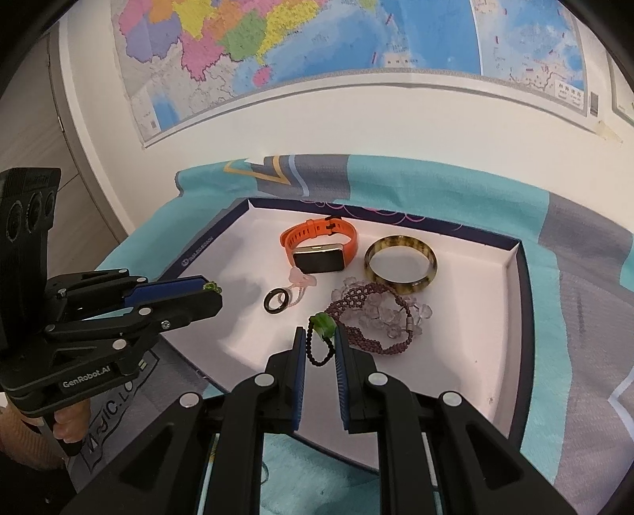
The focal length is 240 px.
<question>Which is nearer in depth, the spot at (x=454, y=109) or the spot at (x=401, y=388)? Use a full sentence.</question>
<answer>Comparing how far the spot at (x=454, y=109) and the spot at (x=401, y=388) are from the camera, the nearer is the spot at (x=401, y=388).</answer>
<question>Answer this for the image: the spot at (x=430, y=403) closer to the camera than the spot at (x=176, y=226)? Write 1 for yes and 0 for no.</question>
<answer>1</answer>
<question>Who's farther from the camera here, the spot at (x=421, y=193) or the spot at (x=128, y=364)? Use a full sentence.</question>
<answer>In this photo, of the spot at (x=421, y=193) and the spot at (x=128, y=364), the more distant one is the spot at (x=421, y=193).</answer>
<question>How far into the scene is the spot at (x=485, y=226), counting from the camera in millimeters? Use a full sentence.</question>
<answer>The camera is separated from the spot at (x=485, y=226) by 228 mm.</answer>
<question>Estimate how far the spot at (x=176, y=226) lies from the spot at (x=430, y=403) in the physical scene. Answer in millimeters. Use a full sentence.</question>
<answer>distance from the spot at (x=430, y=403) to the spot at (x=176, y=226) is roughly 410 mm</answer>
<question>Checking: how far is the spot at (x=421, y=193) from the spot at (x=128, y=364) in millimeters? Use a full sentence.</question>
<answer>The straight-line distance between the spot at (x=421, y=193) and the spot at (x=128, y=364) is 302 mm.</answer>
